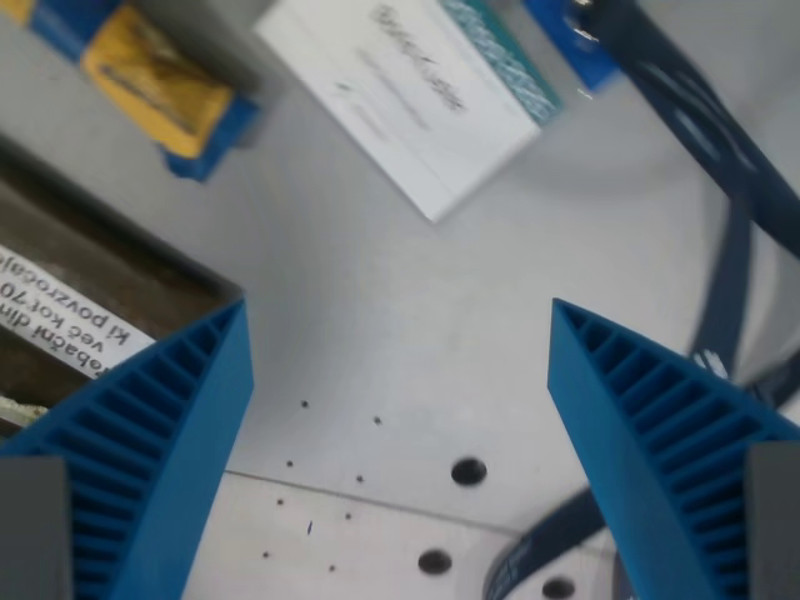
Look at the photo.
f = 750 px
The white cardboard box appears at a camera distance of 0.300 meters.
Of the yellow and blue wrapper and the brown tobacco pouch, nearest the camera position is the yellow and blue wrapper.
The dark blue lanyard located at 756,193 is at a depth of 0.313 meters.
